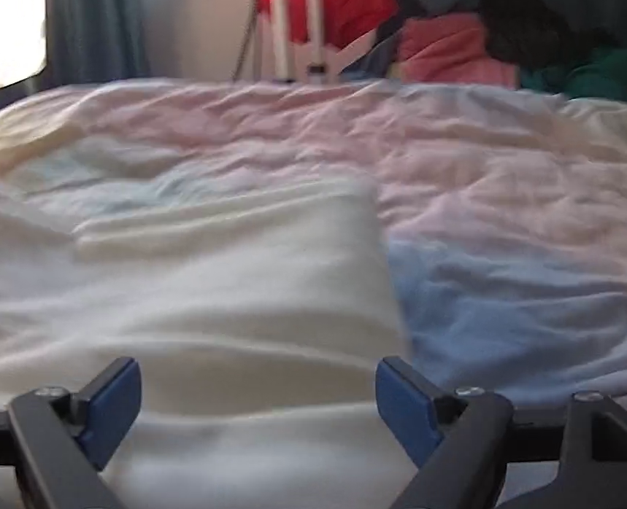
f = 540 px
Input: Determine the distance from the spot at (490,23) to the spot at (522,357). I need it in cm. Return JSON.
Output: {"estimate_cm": 136.6}
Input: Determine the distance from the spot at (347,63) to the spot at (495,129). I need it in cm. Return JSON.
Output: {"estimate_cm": 104.7}
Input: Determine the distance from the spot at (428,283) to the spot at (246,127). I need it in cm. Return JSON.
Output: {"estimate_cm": 33.2}
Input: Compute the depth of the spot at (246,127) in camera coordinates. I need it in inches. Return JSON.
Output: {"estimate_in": 23.2}
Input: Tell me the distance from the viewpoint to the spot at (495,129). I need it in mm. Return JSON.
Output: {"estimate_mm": 556}
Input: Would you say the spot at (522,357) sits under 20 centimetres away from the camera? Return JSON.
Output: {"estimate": false}
